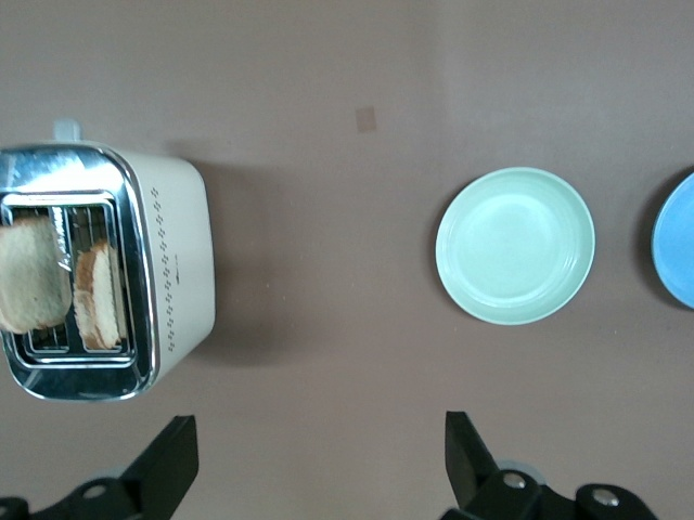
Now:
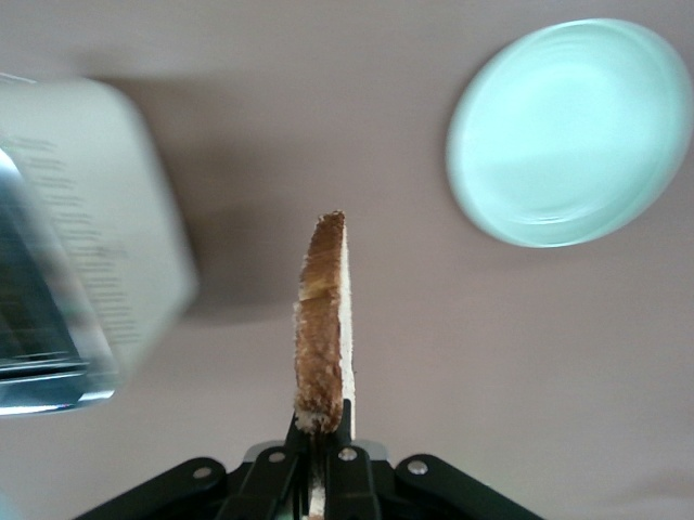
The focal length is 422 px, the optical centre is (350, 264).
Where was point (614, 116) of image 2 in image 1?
[550, 234]
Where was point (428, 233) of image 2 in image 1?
[410, 306]
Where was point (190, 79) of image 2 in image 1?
[249, 168]
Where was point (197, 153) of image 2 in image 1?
[242, 220]
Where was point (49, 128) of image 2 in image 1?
[158, 181]
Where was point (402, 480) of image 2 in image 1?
on the gripper
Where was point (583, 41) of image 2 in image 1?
[527, 181]
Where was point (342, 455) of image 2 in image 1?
on the gripper
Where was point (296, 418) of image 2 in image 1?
on the gripper
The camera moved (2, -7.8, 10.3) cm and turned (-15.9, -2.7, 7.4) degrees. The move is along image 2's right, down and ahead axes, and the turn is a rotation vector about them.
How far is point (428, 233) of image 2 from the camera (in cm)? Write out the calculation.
In image 1: (410, 306)
Lens distortion: small
Corrected for the turn = (410, 306) rotated by (15.9, 2.7, -7.4) degrees = (429, 178)
Shift in y = 178 − 233 = -55 px
Pixels from centre = 178 − 264 = -86 px
Depth = (focal length × move down − pixels from centre × move ahead) ÷ shift = (422 × (-7.8) − (-86) × 10.3) ÷ (-55) = (-3291.6 − (-885.8)) ÷ (-55) = -2405.8 ÷ (-55) = 43.7 cm
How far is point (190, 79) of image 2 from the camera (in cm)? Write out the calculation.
In image 1: (249, 168)
Lens distortion: small
Corrected for the turn = (249, 168) rotated by (15.9, 2.7, -7.4) degrees = (240, 50)
Shift in x = 240 − 190 = 50 px
Pixels from centre = 240 − 350 = -110 px
Depth = (focal length × move right − pixels from centre × move ahead) ÷ shift = (422 × 2 − (-110) × 10.3) ÷ 50 = (844 − (-1133)) ÷ 50 = 1977 ÷ 50 = 39.5 cm
